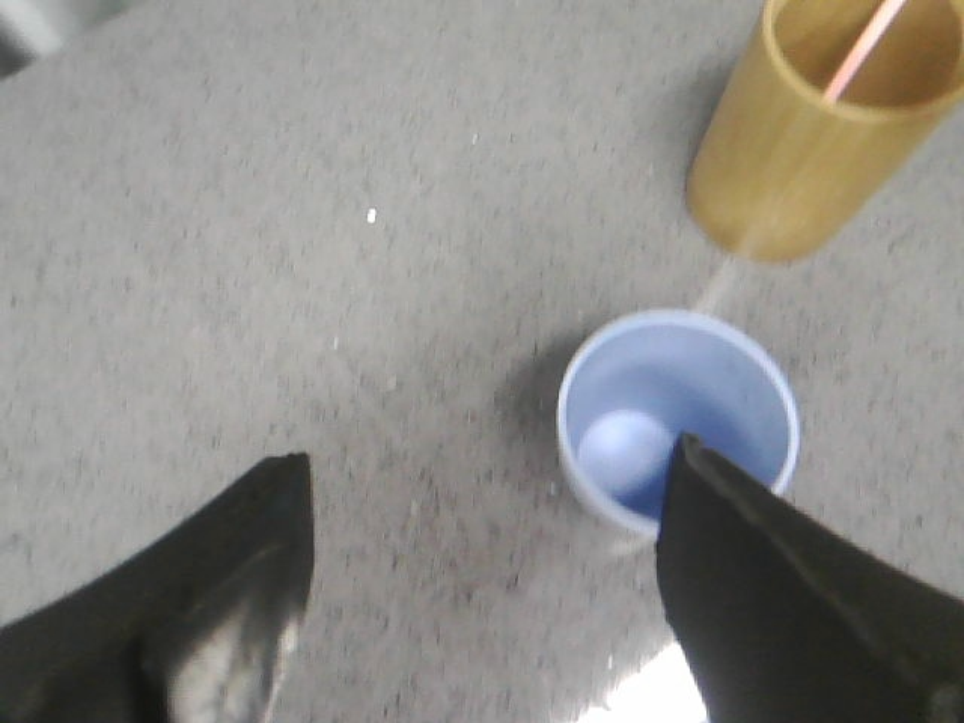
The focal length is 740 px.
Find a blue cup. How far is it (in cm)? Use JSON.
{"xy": [657, 375], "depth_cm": 30.3}
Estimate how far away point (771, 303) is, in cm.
36.8
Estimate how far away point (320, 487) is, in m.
0.347
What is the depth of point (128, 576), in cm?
7.7
